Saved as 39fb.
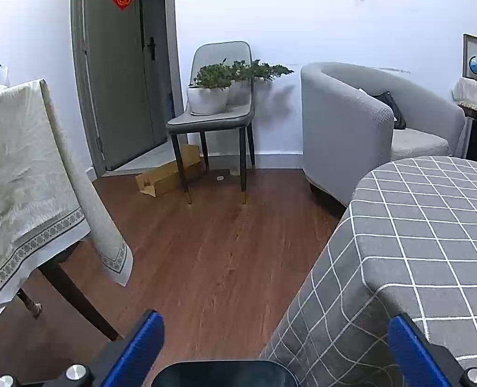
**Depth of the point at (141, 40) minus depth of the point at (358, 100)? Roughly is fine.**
About 5 feet further away.

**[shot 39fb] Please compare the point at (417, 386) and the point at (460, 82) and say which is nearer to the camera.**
The point at (417, 386) is in front.

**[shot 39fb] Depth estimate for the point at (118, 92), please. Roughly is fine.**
7 feet from the camera.

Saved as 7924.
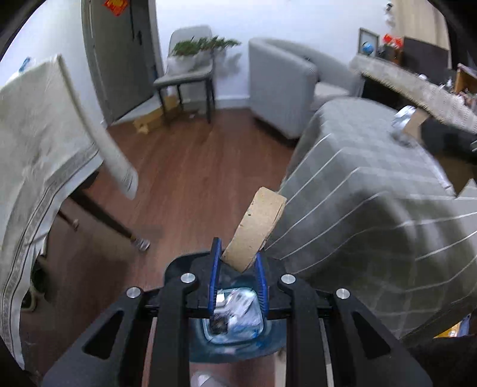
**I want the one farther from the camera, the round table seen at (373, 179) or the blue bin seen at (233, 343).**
The more distant is the blue bin.

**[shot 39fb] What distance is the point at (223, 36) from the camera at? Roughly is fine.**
I'd estimate 5 feet.

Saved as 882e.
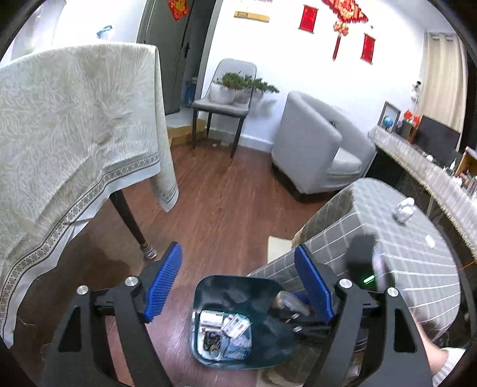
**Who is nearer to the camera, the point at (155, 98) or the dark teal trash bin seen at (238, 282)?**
The closer one is the point at (155, 98).

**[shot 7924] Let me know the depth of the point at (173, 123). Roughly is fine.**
Looks like 5 feet.

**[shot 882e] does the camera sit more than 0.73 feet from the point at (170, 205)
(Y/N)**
Y

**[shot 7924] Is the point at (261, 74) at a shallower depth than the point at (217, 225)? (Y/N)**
N

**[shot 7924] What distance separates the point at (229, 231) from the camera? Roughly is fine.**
Maybe 2 feet.

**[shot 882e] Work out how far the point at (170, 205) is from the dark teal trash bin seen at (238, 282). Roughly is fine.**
Around 1 foot, point to point.

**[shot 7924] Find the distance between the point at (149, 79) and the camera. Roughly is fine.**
Maybe 6 feet.

